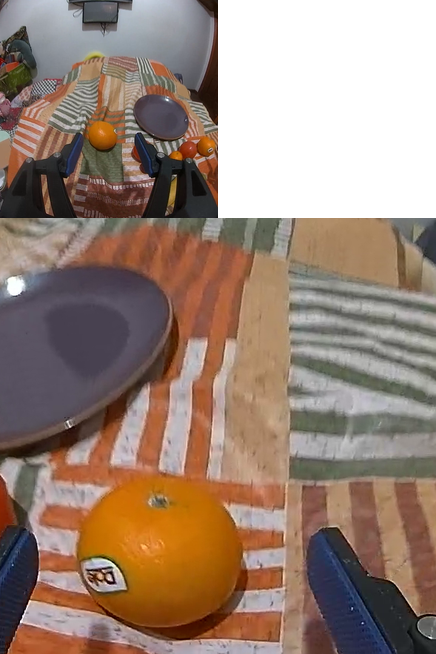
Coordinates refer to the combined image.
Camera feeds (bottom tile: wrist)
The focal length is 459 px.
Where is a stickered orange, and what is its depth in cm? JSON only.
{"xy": [161, 549], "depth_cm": 14.9}
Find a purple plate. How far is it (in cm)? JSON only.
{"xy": [35, 354], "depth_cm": 30.8}
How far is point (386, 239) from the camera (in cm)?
42.9
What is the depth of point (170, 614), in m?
0.15
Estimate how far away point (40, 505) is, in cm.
21.2
